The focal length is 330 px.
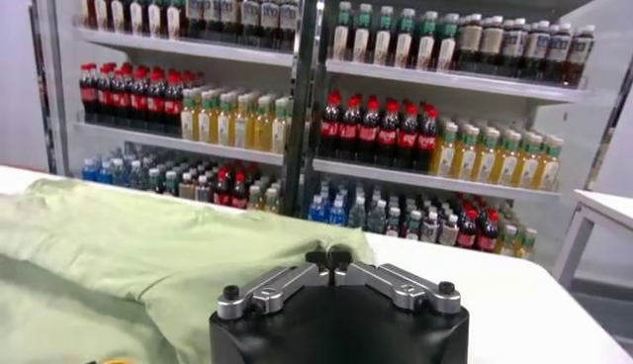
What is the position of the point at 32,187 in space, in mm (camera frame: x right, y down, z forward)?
(-449, 2, 507)

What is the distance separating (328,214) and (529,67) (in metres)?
0.866

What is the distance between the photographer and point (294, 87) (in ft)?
3.539

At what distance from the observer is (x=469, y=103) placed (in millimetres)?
1419

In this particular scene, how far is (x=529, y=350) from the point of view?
314 mm

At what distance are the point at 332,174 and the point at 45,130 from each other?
1.135 m

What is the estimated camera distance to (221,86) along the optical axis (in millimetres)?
1497

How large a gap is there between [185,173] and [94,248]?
1.007 m

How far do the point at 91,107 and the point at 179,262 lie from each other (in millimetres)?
1262

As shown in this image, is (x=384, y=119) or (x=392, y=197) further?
(x=392, y=197)

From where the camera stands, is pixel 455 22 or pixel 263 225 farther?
pixel 455 22

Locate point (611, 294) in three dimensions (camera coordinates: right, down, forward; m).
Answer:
(1.673, 0.620, 1.868)

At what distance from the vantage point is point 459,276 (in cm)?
42.7

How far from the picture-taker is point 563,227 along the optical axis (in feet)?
3.672

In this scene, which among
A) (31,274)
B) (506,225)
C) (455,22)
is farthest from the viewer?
(506,225)

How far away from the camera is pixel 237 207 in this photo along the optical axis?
1312 millimetres

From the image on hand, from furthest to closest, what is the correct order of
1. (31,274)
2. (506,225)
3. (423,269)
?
(506,225)
(423,269)
(31,274)

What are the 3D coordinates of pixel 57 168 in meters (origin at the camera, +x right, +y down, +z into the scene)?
(-1.119, -0.074, 1.385)

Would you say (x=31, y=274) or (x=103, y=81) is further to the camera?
(x=103, y=81)

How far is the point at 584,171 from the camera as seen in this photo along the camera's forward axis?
3.451ft

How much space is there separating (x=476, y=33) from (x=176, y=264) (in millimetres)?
1156

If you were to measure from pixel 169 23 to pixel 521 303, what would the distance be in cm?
135.9

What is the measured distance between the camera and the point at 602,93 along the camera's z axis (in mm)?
1020
